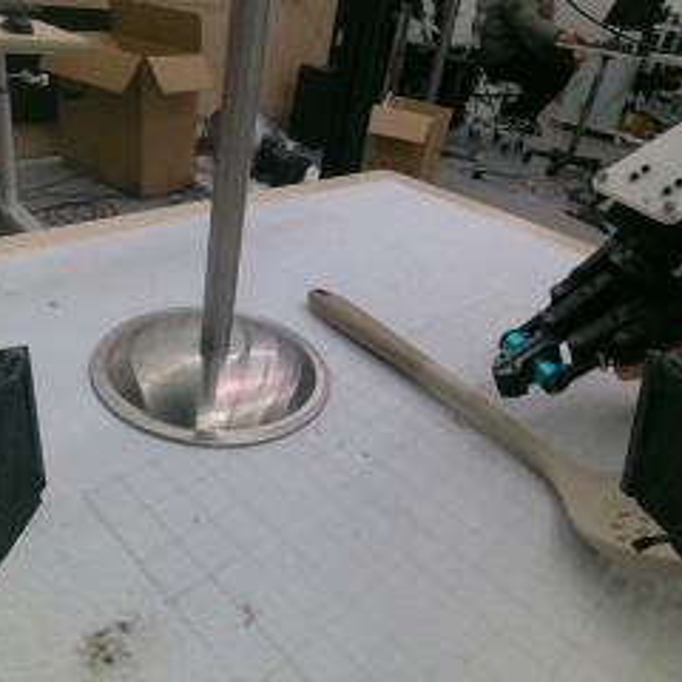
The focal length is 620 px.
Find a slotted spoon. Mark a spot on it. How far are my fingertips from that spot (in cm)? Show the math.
Where the fingertips would meet: pixel (322, 381), depth ≈ 11.4 cm
Slotted spoon: pixel (609, 521), depth ≈ 30.0 cm
Ahead = object depth − fingertip depth = 30.0 − 11.4 = 18.6 cm
Right of the fingertips ≈ 15.6 cm
Down from the fingertips ≈ 8.1 cm
Straight-line distance = √(ahead² + right² + down²) = √(18.6² + 15.6² + 8.1²) = 25.6 cm
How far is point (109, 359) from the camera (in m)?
0.38
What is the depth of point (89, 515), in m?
0.28
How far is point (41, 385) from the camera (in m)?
0.36
